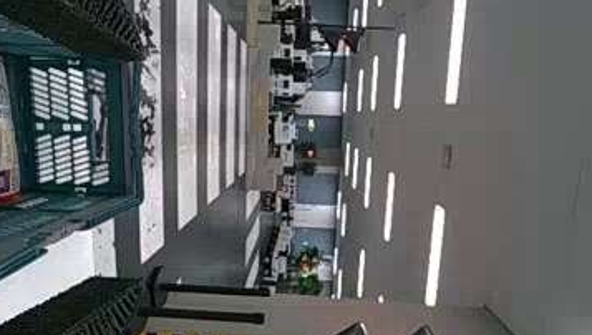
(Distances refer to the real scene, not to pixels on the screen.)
pixel column 176, row 106 to pixel column 294, row 9 dist: 6.35 metres
direct distance pixel column 55, row 138–pixel column 223, row 100: 4.30 metres
camera proximity pixel column 549, row 291 vs pixel column 223, row 100: Pixel column 549, row 291
viewer distance to pixel column 176, row 106: 3.02 metres
pixel column 55, row 138 depth: 0.47 metres
pixel column 294, row 264 distance from lens: 11.06 metres
